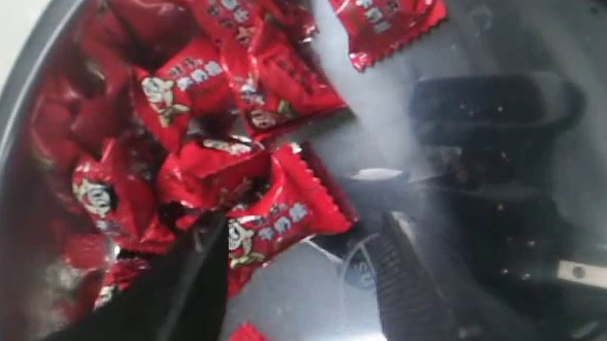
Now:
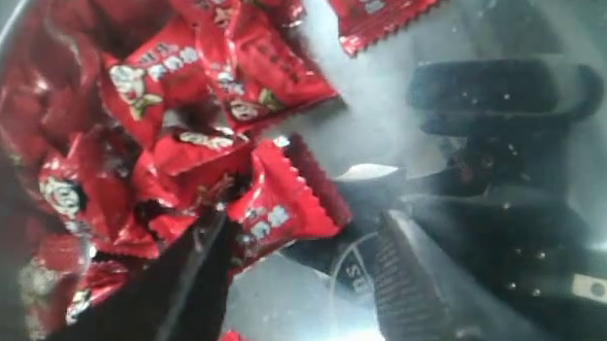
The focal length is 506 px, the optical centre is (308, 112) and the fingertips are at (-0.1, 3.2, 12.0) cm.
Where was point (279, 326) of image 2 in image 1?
[292, 318]
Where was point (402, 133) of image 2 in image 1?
[405, 141]
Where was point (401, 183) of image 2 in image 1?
[404, 186]
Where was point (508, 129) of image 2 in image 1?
[500, 138]
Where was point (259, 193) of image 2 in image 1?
[281, 191]
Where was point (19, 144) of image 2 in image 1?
[51, 150]
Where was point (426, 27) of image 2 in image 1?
[427, 45]
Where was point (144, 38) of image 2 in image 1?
[172, 53]
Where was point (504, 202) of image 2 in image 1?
[498, 204]
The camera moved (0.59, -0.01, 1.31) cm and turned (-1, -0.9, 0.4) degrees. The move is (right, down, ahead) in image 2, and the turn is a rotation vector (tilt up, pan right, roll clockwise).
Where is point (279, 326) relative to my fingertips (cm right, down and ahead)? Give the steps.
Match in image 1: (292, 318)
Lens distortion: small
Corrected for the turn = (292, 318) rotated by (1, 0.9, -0.4) degrees = (301, 308)
Shift in x = 301 - 279 = 22 px
Pixels from centre = 301 - 308 = -7 px
Depth = (focal length × move right - pixels from centre × move ahead) / shift = (506 × 0.59 - (-7) × 1.31) / 22 = (298.54 - (-9.17)) / 22 = 307.71 / 22 = 14.0 cm
Right of the camera = (x - centre x) × depth / focal length = (279 - 308) × 14.0 / 506 = -0.8 cm
Down from the camera = (y - centre y) × depth / focal length = (326 - 112) × 14.0 / 506 = 5.9 cm
From the fingertips = (right, down, depth) - fingertips = (-0.8, 5.9, 14.0) - (-0.1, 3.2, 12.0) = (-0.7, 2.7, 2.0) cm
Between the fingers? no
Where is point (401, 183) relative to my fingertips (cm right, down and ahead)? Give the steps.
Match in image 1: (404, 186)
Lens distortion: small
Corrected for the turn = (404, 186) rotated by (1, 0.9, -0.4) degrees = (413, 177)
Shift in x = 413 - 401 = 12 px
Pixels from centre = 413 - 308 = 105 px
Depth = (focal length × move right - pixels from centre × move ahead) / shift = (506 × 0.59 - 105 × 1.31) / 12 = (298.54 - 137.55) / 12 = 160.99 / 12 = 13.4 cm
Right of the camera = (x - centre x) × depth / focal length = (401 - 308) × 13.4 / 506 = 2.5 cm
Down from the camera = (y - centre y) × depth / focal length = (183 - 112) × 13.4 / 506 = 1.9 cm
From the fingertips = (right, down, depth) - fingertips = (2.5, 1.9, 13.4) - (-0.1, 3.2, 12.0) = (2.6, -1.3, 1.4) cm
Between the fingers? no
